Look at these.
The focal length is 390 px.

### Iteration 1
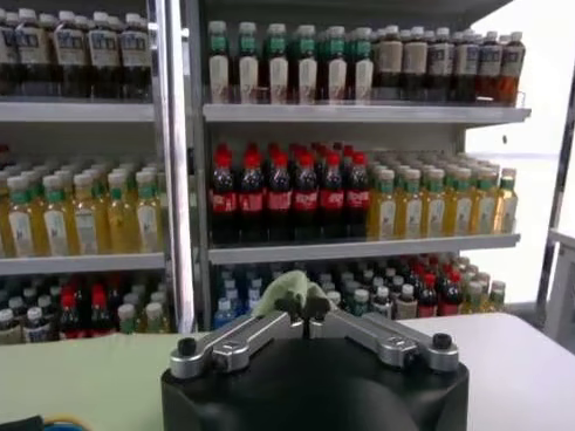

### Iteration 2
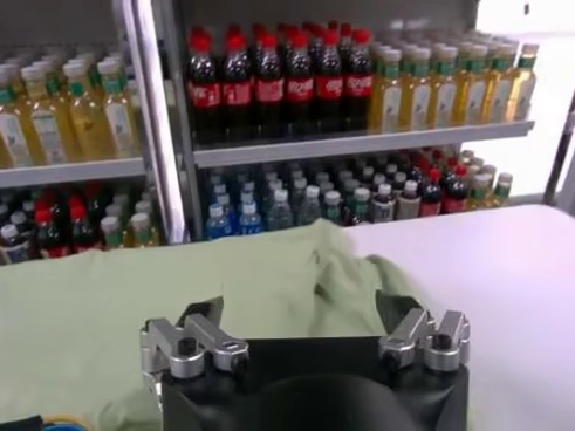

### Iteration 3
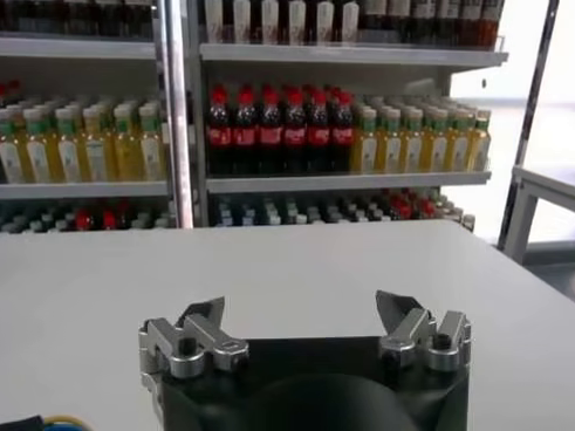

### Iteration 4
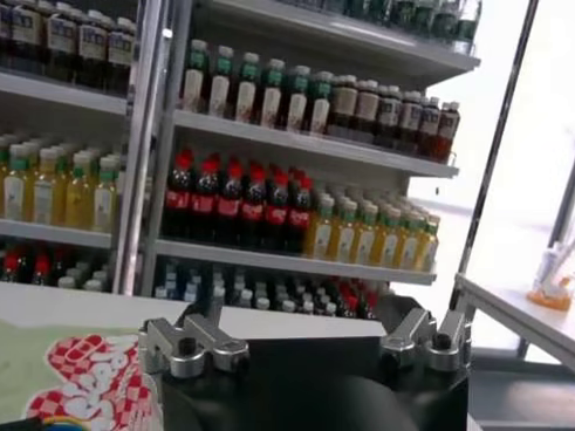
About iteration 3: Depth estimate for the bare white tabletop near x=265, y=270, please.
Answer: Maybe 49.1cm.
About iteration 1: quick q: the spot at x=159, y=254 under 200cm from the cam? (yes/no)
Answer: yes
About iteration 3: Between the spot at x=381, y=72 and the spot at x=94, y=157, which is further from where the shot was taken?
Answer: The more distant is the spot at x=381, y=72.
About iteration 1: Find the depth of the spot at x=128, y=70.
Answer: 92.9cm.
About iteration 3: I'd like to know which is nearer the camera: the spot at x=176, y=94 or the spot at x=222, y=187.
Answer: The closer one is the spot at x=176, y=94.
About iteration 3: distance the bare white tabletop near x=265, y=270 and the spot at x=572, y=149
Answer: About 205.7cm, straight-line.
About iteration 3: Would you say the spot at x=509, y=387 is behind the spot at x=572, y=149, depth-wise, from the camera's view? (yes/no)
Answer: no
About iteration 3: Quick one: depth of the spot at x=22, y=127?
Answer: About 104.0cm from the camera.
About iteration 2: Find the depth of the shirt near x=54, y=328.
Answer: Somewhere near 30.4cm.
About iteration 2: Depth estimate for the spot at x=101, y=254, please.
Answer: 39.2cm, roughly.
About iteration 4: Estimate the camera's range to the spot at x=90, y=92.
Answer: It's about 98.3cm away.
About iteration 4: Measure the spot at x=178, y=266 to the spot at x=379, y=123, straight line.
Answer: Straight line: 80.4cm.
